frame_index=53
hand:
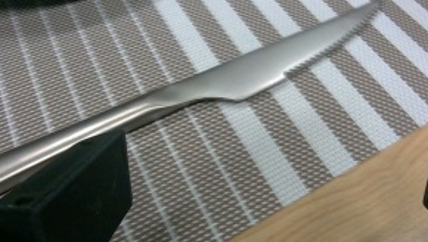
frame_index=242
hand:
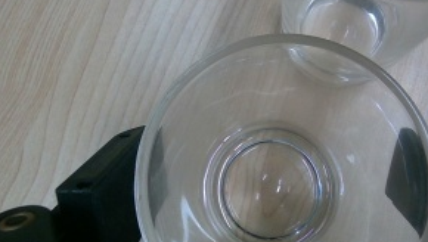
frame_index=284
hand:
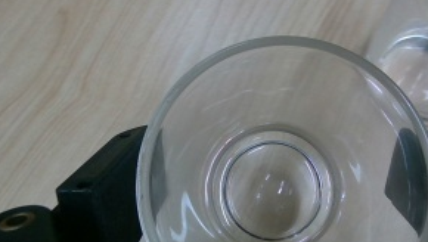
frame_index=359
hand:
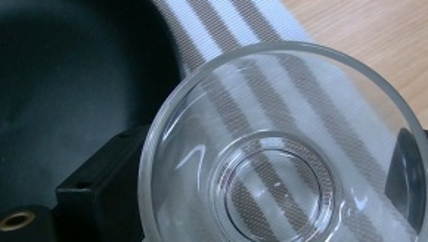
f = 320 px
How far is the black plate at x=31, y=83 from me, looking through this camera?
The camera is 0.198 m from the black plate at x=31, y=83.
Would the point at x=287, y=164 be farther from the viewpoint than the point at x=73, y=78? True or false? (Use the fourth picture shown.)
False.
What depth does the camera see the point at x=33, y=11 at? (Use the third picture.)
Looks like 0.241 m.
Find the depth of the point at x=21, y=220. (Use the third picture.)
The camera is 0.070 m from the point at x=21, y=220.
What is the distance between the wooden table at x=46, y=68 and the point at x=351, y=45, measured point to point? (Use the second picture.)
About 0.166 m.
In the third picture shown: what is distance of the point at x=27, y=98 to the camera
That's 0.221 m.
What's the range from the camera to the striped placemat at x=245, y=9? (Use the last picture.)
About 0.202 m.
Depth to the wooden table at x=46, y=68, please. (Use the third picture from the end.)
Somewhere near 0.187 m.
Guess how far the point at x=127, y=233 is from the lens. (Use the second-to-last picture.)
About 0.081 m.
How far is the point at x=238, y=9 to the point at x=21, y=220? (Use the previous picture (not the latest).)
~0.184 m
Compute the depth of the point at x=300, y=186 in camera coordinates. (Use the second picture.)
0.149 m or so.
